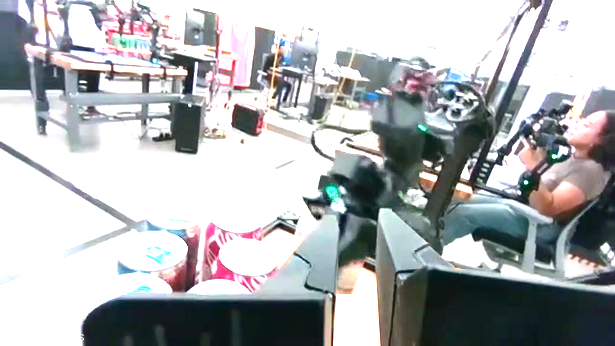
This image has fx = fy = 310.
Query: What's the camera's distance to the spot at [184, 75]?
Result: Around 366 cm.
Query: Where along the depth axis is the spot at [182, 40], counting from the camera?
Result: Its depth is about 392 cm.
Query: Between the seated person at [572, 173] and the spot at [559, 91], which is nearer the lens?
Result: The nearer one is the seated person at [572, 173].
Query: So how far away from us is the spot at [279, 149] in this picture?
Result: Roughly 427 cm.
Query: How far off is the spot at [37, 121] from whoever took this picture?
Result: Close to 307 cm.
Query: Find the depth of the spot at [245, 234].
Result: The depth is 33 cm.
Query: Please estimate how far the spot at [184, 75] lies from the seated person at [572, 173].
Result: They're about 369 cm apart.
